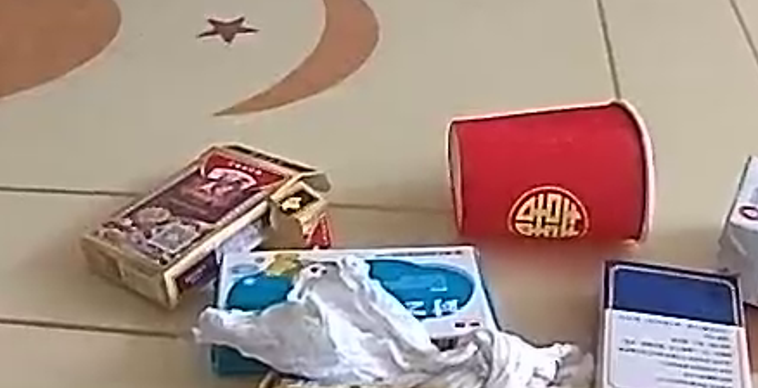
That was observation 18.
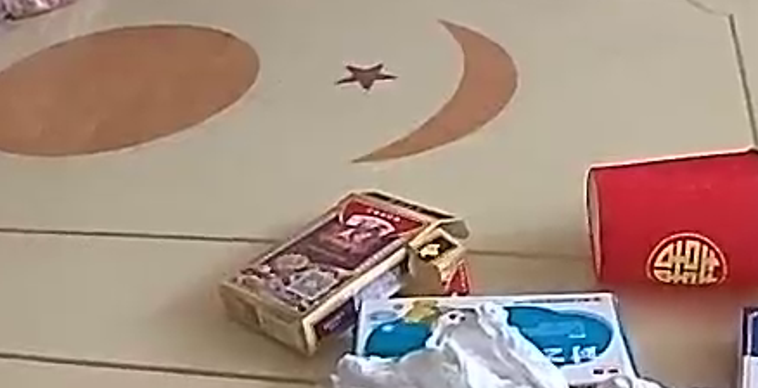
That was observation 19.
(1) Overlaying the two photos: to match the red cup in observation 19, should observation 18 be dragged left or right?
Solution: right
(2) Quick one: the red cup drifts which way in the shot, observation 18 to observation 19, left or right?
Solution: right
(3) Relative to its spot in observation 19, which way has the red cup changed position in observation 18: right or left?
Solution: left
